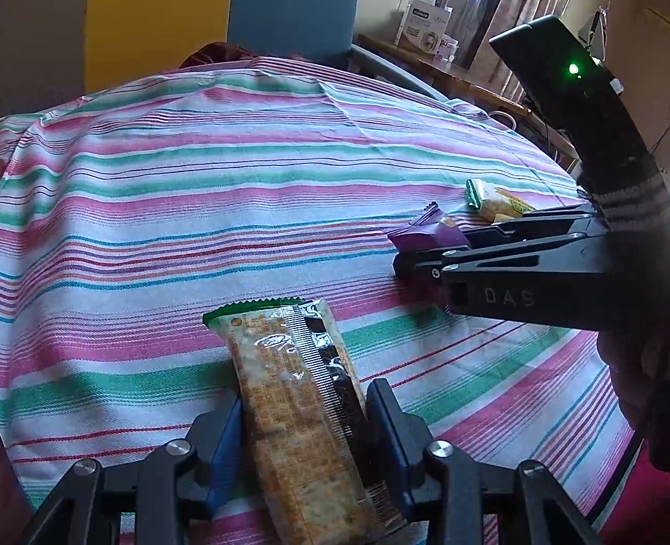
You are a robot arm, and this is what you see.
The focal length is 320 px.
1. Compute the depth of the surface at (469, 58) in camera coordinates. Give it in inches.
47.4 inches
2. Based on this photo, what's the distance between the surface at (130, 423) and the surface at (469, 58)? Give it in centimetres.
171.7 centimetres
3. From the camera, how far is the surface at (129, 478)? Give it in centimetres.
5.8 centimetres
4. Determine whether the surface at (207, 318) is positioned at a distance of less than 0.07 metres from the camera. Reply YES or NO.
NO
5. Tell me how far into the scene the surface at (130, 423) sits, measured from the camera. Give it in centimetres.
9.1 centimetres
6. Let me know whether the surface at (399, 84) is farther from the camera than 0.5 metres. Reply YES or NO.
YES
